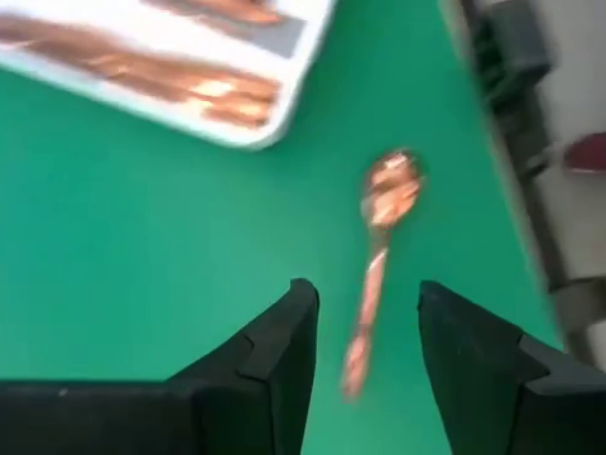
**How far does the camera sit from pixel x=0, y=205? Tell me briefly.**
Around 31.8 cm.

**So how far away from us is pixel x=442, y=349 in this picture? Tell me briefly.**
Somewhere near 9.1 cm.

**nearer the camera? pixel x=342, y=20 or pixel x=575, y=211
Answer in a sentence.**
Pixel x=342, y=20 is the nearer one.

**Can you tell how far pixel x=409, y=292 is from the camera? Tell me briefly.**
Maybe 25.7 cm.

